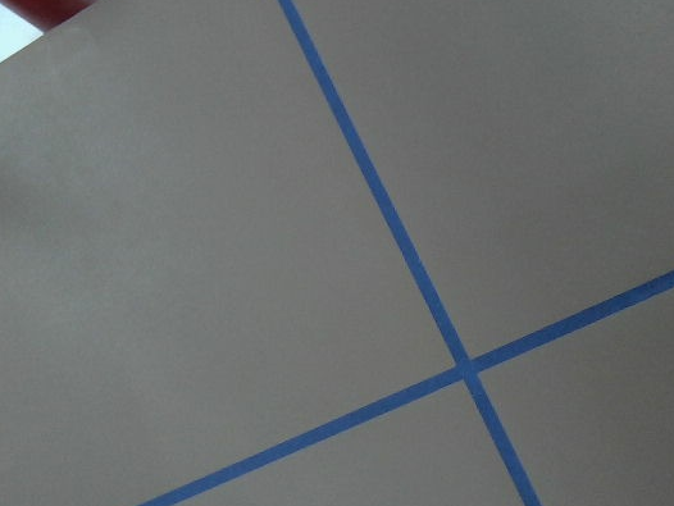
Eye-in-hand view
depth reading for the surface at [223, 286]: 450 mm.
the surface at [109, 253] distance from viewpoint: 474 mm.
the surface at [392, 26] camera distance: 446 mm.
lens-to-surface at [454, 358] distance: 407 mm.
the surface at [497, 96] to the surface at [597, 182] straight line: 91 mm.
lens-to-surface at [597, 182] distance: 401 mm.
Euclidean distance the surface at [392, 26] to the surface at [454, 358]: 246 mm.
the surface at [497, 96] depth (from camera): 423 mm.
